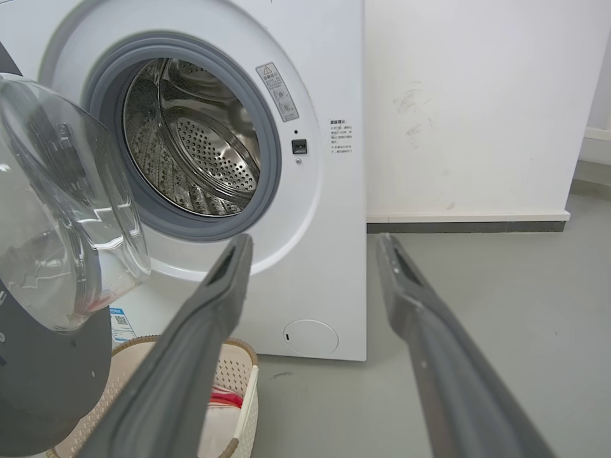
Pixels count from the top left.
Can you see whether the surface at 354,128 or the wall at 476,95 is farther from the camera? Reply in plain English.
Answer:
The wall at 476,95.
Checking: how far is the surface at 331,364 from my camera right now in cm? Reply in plain English.
Answer:
70.1 centimeters from the camera.
depth of the surface at 440,242 relative to the surface at 309,436, how much more
Give it in cm. Reply in plain English.
Answer:
The gap is 51.1 centimeters.
